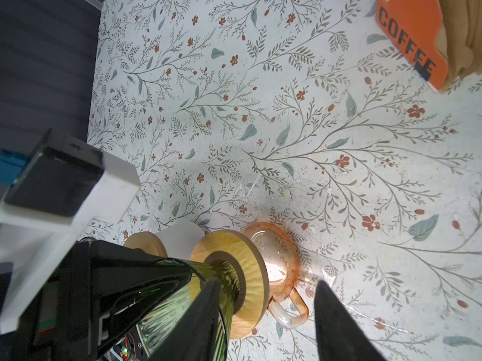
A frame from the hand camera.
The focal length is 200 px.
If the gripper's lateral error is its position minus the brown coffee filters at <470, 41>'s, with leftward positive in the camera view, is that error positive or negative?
positive

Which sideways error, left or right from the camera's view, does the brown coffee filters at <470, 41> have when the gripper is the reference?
right

